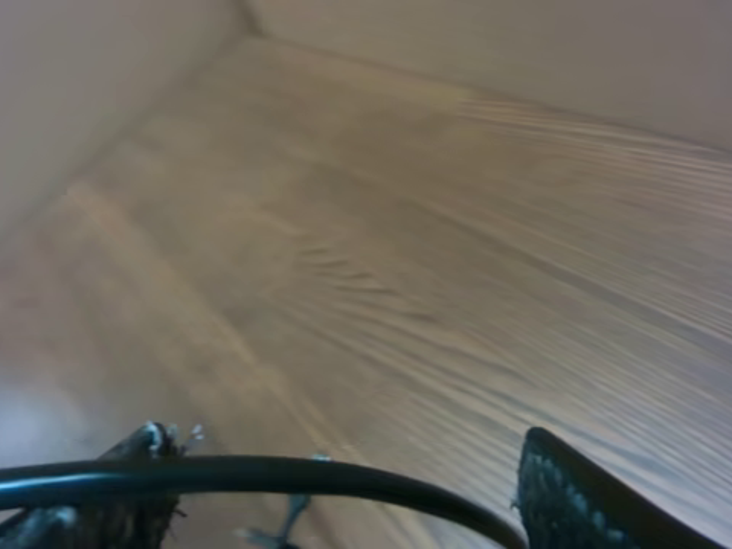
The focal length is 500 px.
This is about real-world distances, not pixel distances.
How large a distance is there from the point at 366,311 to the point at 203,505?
0.664 ft

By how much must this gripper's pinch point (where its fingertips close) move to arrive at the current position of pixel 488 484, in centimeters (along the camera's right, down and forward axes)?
(8.2, 10.3, 23.0)

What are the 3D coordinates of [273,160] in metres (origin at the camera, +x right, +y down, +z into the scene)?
(-0.116, -0.143, 0.619)

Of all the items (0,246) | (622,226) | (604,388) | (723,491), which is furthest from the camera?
(0,246)

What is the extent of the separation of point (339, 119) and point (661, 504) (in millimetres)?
513

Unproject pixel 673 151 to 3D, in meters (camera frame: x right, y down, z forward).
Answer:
(0.263, -0.105, 0.426)

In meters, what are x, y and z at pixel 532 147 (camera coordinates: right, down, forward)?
(0.163, -0.124, 0.484)

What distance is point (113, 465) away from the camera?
72mm

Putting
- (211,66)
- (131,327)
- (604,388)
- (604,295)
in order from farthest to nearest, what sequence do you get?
(211,66), (131,327), (604,295), (604,388)

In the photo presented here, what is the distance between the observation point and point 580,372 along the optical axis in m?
0.346

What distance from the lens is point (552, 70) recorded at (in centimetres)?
47.4

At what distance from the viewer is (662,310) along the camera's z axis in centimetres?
35.2

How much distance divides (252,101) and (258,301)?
376 mm

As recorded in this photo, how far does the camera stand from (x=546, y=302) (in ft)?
1.262

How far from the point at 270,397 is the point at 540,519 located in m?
0.356

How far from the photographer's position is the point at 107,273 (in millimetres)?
601

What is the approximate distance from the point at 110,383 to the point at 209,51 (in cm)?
61.0

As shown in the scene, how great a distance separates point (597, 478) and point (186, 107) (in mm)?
842

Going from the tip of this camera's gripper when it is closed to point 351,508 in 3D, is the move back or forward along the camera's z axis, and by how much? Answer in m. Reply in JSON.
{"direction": "forward", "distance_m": 0.251}

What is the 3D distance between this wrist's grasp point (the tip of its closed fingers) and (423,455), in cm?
27.4

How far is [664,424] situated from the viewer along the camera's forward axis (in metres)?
0.311

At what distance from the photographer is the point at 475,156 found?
0.504 metres

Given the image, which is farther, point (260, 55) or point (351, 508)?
point (260, 55)

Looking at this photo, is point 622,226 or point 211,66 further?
point 211,66

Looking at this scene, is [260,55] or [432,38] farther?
[260,55]

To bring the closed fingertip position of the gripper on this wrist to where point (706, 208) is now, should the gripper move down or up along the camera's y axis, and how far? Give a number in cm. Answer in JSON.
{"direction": "up", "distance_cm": 8.6}

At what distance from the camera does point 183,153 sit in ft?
2.324
